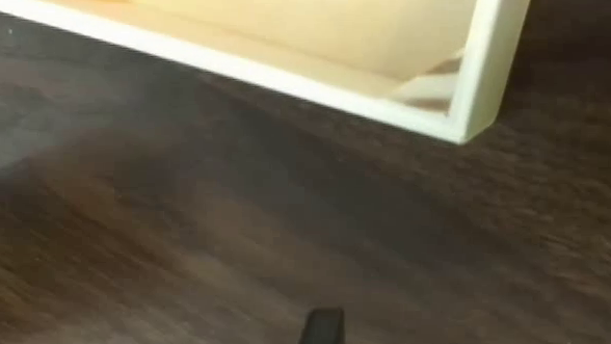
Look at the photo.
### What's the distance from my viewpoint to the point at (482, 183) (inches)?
~8.3 inches.

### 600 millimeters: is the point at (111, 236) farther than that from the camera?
Nope.

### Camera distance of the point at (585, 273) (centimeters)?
~20.4 centimeters.

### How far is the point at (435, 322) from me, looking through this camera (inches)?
~8.7 inches.

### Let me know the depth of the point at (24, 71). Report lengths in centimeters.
~25.4 centimeters.

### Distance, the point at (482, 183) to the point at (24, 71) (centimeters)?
~14.6 centimeters.

